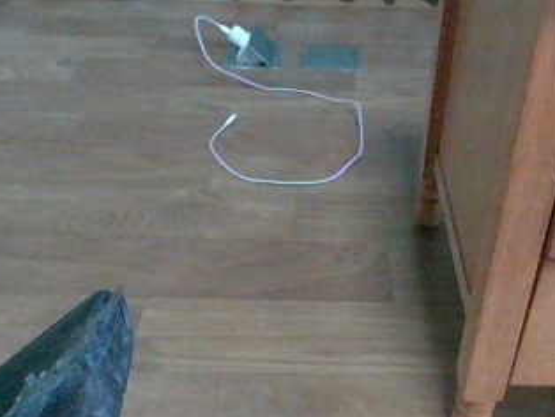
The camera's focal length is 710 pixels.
Which is the more distant of the small white plug seen at 237,37 and the wooden floor seen at 39,186? Answer: The small white plug
Say the depth of point 449,110. Answer: 0.795 metres
So how far away from us is point 402,168 in this picture? Answer: 1.087 metres
Of the two, point 237,414 and point 59,11, which one is farther back? Answer: Point 59,11
How far off is point 258,174 from whoever took this picture? Answer: 1.080 metres
Based on this photo, what's the distance between the small white plug seen at 237,37 and the wooden floor seen at 39,186? Answer: 0.537 metres
Distance of point 136,166 from the lens? Answer: 1.094 metres
Camera-to-point 34,80 range? Answer: 1.323 metres
